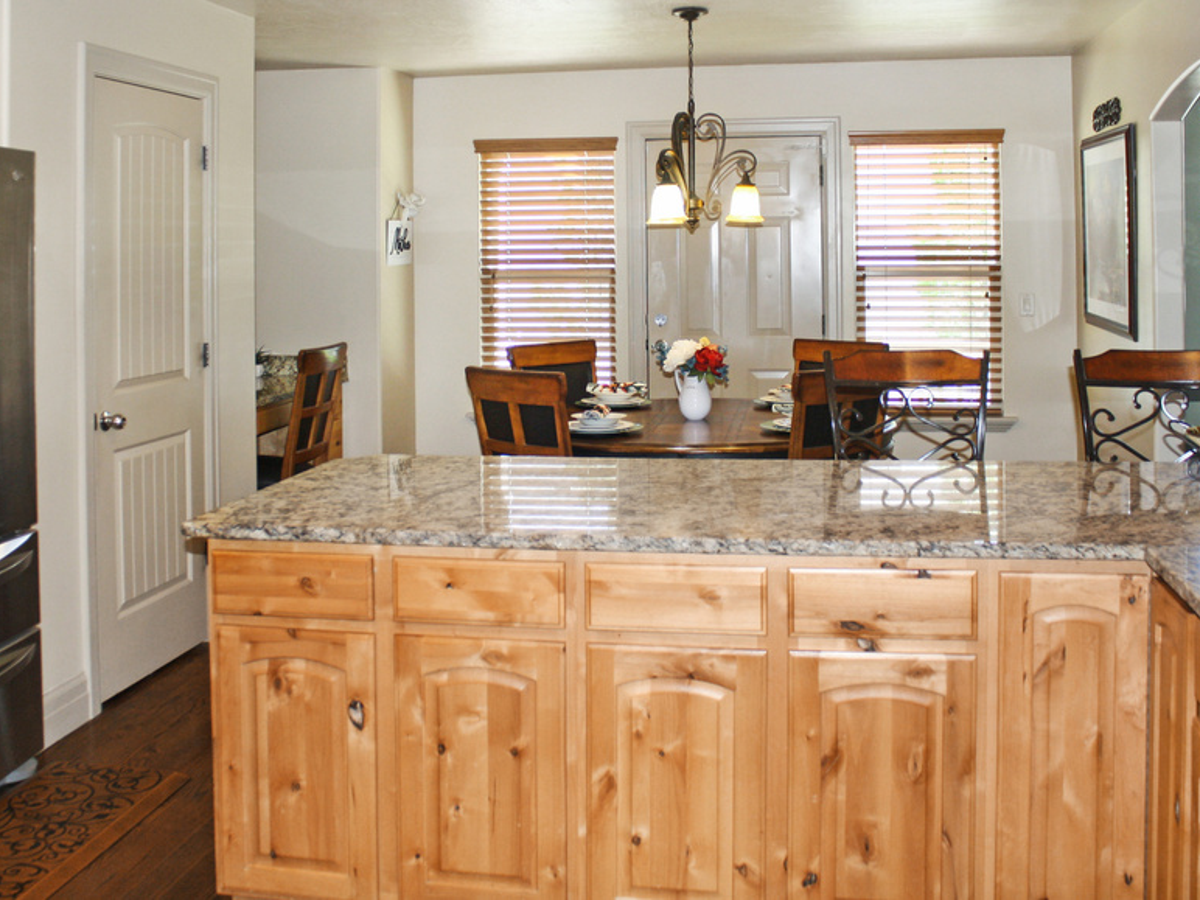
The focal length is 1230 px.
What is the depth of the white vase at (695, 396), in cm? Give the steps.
Opposite edges: (692, 376), (697, 421)
True size ≈ 17.1 cm
Apparent size = √((697 - 692)² + (421 - 376)²) = 45 px
Distance = focal length · true size / apparent size = 1230 · 17.1 / 45 = 467.4 cm
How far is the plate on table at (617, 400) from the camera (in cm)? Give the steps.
Opposite edges: (578, 401), (651, 404)
True size ≈ 29.5 cm
Apparent size = √((651 - 578)² + (404 - 401)²) = 73 px
Distance = focal length · true size / apparent size = 1230 · 29.5 / 73 = 497.1 cm
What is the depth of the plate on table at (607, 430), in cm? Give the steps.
Opposite edges: (569, 429), (641, 424)
True size ≈ 24.9 cm
Apparent size = √((641 - 569)² + (429 - 424)²) = 72 px
Distance = focal length · true size / apparent size = 1230 · 24.9 / 72 = 425.4 cm
